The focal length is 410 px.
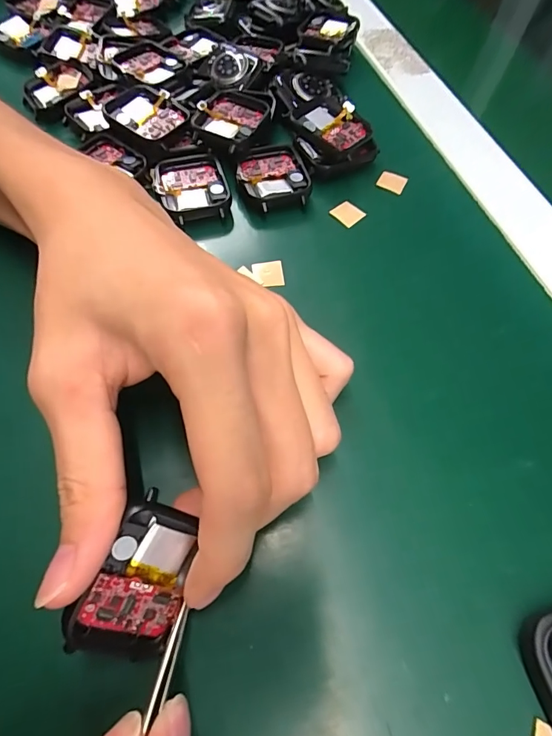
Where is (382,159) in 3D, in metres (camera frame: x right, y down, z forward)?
(0.063, -0.124, 0.245)

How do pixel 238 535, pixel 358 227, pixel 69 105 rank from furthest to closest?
pixel 69 105 → pixel 358 227 → pixel 238 535

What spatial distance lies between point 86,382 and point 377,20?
0.37m

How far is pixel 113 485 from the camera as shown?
0.395 feet

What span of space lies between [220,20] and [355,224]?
0.683 ft

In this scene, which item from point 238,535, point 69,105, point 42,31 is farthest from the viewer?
point 42,31

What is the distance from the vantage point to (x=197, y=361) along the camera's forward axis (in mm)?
109

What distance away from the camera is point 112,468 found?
0.12 metres

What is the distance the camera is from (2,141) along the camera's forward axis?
0.17 m

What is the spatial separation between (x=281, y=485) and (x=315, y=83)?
0.822 feet

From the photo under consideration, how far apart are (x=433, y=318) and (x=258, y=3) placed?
27.7cm

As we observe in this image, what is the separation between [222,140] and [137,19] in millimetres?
171

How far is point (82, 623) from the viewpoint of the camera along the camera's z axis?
0.395 ft

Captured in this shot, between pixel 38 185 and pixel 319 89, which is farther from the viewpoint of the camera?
pixel 319 89

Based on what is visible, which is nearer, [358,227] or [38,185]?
[38,185]

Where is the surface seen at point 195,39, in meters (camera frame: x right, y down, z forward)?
(-0.058, -0.235, 0.295)

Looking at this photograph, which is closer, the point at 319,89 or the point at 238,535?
the point at 238,535

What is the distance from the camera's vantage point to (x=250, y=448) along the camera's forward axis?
0.359ft

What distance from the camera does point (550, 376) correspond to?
0.19 meters

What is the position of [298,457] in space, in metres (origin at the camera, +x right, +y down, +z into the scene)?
(0.007, 0.028, 0.129)

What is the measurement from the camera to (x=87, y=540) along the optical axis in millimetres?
113

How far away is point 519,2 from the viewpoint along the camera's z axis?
0.63 m

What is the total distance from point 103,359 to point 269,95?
213 millimetres
